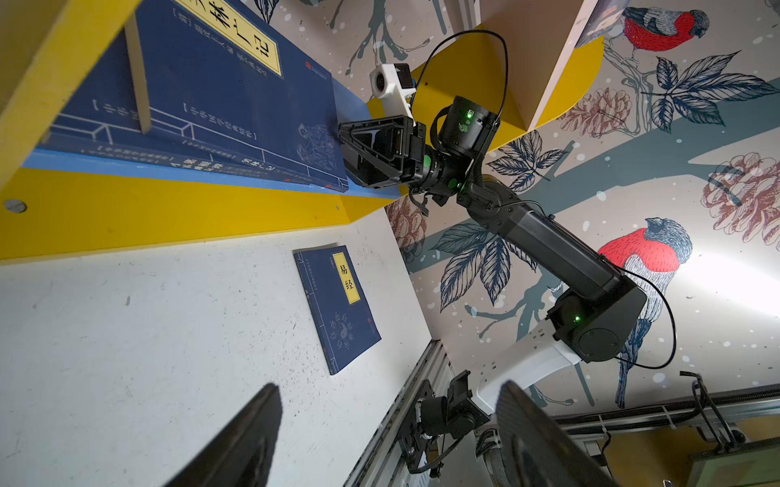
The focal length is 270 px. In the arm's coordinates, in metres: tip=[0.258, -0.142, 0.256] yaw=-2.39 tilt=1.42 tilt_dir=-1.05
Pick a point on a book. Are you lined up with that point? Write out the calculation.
Book: at (347, 332)
Going straight down, the gripper lands at: (77, 481)
Gap right in the picture ≈ 0.236 m
Gap up in the picture ≈ 0.210 m
Picture right, in the arm's axes = (cos(yaw), sin(yaw)) = (cos(-2.39), sin(-2.39)) = (-0.731, -0.683)
Picture up, in the arm's axes = (-sin(yaw), cos(yaw)) = (0.683, -0.731)
Move = gap right · picture right + gap up · picture up = 0.236 · (-0.731, -0.683) + 0.210 · (0.683, -0.731) = (-0.029, -0.315) m
Goal = tip + move = (0.258, -0.142) + (-0.029, -0.315) = (0.229, -0.457) m
Length of the move = √((-0.029)² + (-0.315)²) = 0.316 m
Lined up (within 0.02 m)? 0.316 ≥ 0.02, so no
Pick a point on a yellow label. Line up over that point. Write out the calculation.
Yellow label: at (339, 259)
Going straight down, the gripper lands at: (77, 481)
Gap right in the picture ≈ 0.184 m
Gap up in the picture ≈ 0.325 m
Picture right, in the arm's axes = (cos(yaw), sin(yaw)) = (cos(-2.39), sin(-2.39)) = (-0.731, -0.683)
Picture up, in the arm's axes = (-sin(yaw), cos(yaw)) = (0.683, -0.731)
Move = gap right · picture right + gap up · picture up = 0.184 · (-0.731, -0.683) + 0.325 · (0.683, -0.731) = (0.087, -0.363) m
Goal = tip + move = (0.258, -0.142) + (0.087, -0.363) = (0.345, -0.505) m
Length of the move = √(0.087² + (-0.363)²) = 0.373 m
Lined up before moving (within 0.02 m)? 0.373 ≥ 0.02, so no
